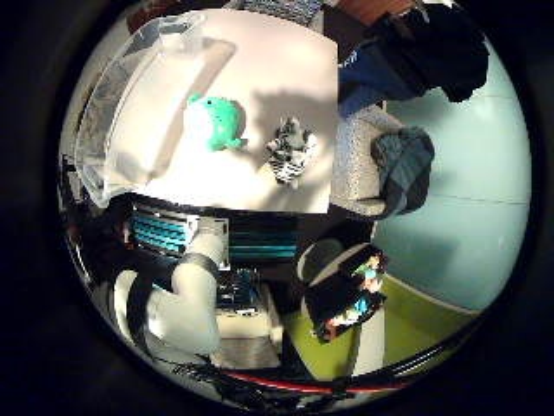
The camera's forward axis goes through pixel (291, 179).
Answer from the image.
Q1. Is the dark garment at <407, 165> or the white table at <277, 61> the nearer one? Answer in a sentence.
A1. Of the dark garment at <407, 165> and the white table at <277, 61>, the shallower in depth is the white table.

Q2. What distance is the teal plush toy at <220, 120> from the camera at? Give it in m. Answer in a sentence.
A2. Seen from the camera, the teal plush toy at <220, 120> lies at a depth of 0.233 m.

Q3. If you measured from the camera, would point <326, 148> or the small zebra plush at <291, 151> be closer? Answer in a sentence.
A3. Of point <326, 148> and the small zebra plush at <291, 151>, the camera is closer to the small zebra plush at <291, 151>.

